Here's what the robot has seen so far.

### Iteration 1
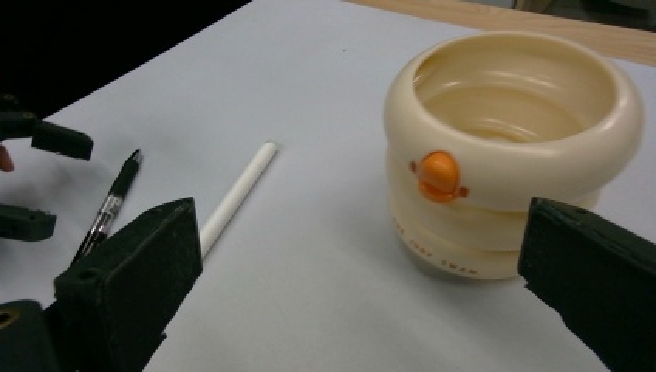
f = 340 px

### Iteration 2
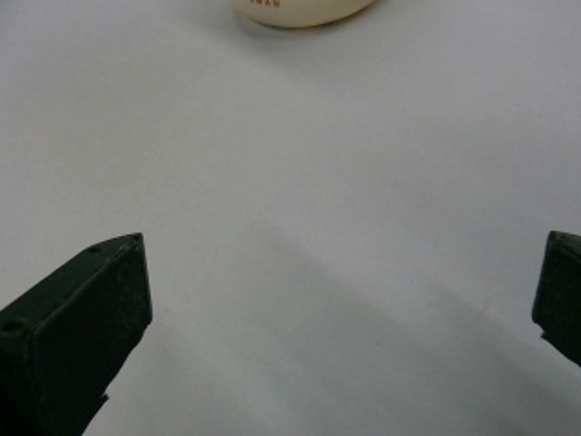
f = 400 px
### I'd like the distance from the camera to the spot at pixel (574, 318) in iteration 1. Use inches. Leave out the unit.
3.0

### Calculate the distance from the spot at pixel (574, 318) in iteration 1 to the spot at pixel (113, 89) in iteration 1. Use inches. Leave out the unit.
18.7

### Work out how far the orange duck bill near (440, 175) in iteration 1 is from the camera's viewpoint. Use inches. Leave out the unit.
5.1

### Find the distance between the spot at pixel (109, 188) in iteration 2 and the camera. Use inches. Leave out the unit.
7.0

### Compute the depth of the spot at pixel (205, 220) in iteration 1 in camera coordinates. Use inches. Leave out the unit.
9.9

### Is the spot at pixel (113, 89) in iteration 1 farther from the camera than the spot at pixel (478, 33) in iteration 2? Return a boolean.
True

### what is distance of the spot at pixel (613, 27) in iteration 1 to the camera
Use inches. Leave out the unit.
13.7

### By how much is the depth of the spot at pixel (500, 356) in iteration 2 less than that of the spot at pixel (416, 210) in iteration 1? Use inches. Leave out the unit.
2.1

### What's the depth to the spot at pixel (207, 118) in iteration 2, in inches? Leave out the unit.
7.5

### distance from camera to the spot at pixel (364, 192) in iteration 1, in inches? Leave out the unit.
9.5

